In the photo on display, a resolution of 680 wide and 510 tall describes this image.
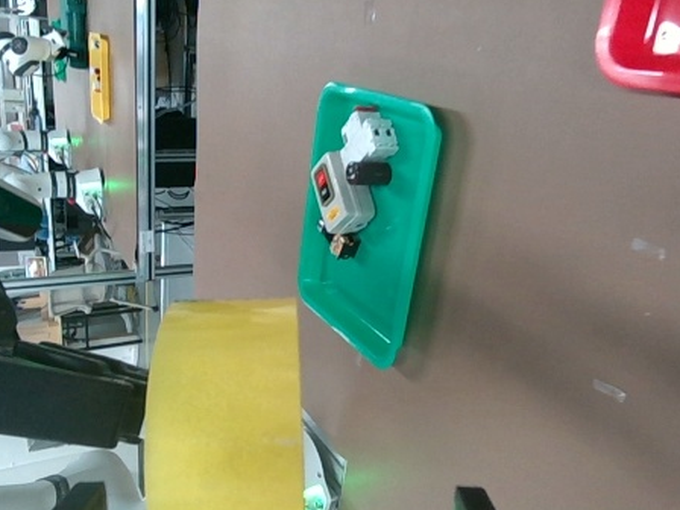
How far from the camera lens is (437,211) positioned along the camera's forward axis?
0.689 m

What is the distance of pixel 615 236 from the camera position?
1.630ft

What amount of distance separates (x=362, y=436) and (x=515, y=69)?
21.70 inches

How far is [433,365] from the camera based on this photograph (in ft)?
2.342

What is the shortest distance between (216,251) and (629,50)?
1050mm

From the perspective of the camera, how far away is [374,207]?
777mm

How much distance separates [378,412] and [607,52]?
54.6 centimetres

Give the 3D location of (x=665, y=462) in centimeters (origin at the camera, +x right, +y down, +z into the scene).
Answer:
(26.2, 16.7, 46.8)

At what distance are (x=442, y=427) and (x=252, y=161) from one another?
661mm

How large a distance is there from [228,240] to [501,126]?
2.685 feet

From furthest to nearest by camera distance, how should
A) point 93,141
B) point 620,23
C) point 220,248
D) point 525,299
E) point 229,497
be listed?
point 93,141 > point 220,248 > point 525,299 > point 620,23 > point 229,497

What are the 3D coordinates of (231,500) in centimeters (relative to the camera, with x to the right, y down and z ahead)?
(-3.4, 7.7, 17.9)

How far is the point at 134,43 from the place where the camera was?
1.930 meters

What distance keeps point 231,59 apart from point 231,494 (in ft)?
3.753

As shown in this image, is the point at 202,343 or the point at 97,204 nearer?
the point at 202,343

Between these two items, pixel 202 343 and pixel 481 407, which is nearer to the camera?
pixel 202 343

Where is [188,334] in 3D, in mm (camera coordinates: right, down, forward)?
(-52, 28, 201)

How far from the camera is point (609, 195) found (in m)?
0.500

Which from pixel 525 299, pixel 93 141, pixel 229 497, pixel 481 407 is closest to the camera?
pixel 229 497

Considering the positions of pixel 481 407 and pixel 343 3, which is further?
pixel 343 3

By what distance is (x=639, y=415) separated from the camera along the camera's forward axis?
485 mm

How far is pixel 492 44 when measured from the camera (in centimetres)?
60.1

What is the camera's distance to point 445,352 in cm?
69.3
